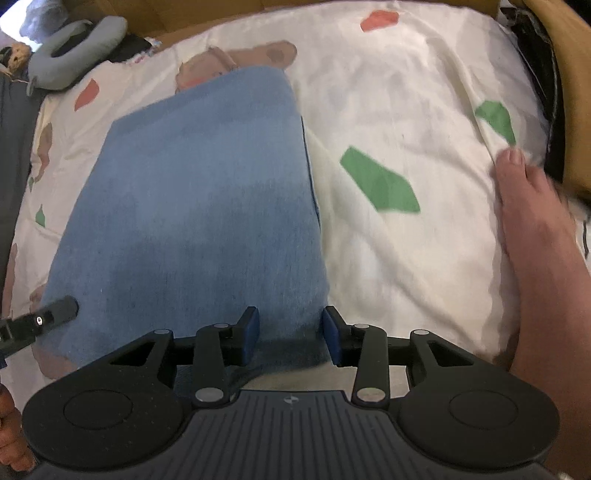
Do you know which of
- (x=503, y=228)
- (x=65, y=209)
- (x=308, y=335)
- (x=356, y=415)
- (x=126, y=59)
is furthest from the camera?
(x=126, y=59)

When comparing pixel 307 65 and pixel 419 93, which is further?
pixel 307 65

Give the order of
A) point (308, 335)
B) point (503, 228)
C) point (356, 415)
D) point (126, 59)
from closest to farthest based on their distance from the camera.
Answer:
point (356, 415)
point (308, 335)
point (503, 228)
point (126, 59)

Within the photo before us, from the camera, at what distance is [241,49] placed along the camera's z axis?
319mm

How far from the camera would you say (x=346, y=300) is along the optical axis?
187mm

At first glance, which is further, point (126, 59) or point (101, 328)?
point (126, 59)

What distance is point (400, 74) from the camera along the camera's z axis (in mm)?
233

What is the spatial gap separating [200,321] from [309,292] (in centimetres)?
6.5

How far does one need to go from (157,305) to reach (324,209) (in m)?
0.138

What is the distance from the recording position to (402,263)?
0.172 m

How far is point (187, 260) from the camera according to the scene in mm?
162

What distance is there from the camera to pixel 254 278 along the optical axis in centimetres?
15.2

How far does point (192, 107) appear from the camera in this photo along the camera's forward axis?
0.238m

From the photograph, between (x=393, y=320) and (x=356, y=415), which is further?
(x=393, y=320)

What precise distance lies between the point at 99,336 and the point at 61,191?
0.367 m

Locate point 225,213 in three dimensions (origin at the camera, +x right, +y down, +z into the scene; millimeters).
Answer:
(-44, -25, 170)

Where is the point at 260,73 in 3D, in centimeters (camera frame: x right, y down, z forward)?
(-3.5, -18.1, 23.5)

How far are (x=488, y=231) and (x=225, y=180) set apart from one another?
19.8cm

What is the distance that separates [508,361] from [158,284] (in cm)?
24.3

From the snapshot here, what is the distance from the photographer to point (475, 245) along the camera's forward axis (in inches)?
6.58

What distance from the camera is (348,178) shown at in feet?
0.664

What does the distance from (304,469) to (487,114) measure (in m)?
0.281

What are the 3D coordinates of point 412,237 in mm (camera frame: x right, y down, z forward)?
(83, -11, 183)
